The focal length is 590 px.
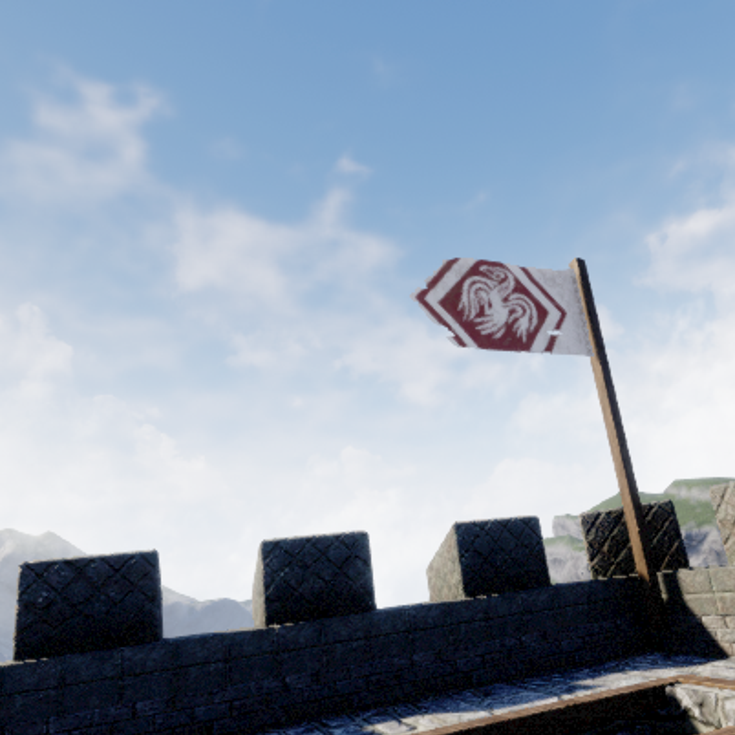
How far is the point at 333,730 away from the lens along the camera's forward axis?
5604mm

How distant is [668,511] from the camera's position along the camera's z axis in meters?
8.17

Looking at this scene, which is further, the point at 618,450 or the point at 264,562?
the point at 618,450

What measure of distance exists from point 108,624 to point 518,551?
16.8 ft

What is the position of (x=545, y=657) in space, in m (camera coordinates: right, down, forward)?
(2.29, 3.75, 7.09)

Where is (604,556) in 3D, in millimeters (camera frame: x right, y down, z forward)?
(3582, 2901, 8407)

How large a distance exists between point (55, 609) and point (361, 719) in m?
3.41

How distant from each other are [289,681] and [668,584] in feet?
16.4

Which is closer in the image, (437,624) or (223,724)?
(223,724)

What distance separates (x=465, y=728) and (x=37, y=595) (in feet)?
15.0

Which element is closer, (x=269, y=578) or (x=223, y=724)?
(x=223, y=724)

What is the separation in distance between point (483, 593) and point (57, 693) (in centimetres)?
490

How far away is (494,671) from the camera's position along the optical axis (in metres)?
6.86

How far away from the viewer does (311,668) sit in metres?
6.34

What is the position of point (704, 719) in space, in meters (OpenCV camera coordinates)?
(3.16, 3.32, 5.05)

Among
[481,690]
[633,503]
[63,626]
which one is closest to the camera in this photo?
[63,626]

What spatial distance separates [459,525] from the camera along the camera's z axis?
25.4 feet

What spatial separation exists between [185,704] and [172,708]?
12 cm

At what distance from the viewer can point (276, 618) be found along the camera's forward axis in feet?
22.0

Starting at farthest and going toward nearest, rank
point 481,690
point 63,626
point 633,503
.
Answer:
1. point 633,503
2. point 481,690
3. point 63,626

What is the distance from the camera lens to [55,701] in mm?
5659

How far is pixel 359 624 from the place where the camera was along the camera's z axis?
21.8ft

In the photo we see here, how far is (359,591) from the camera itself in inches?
278
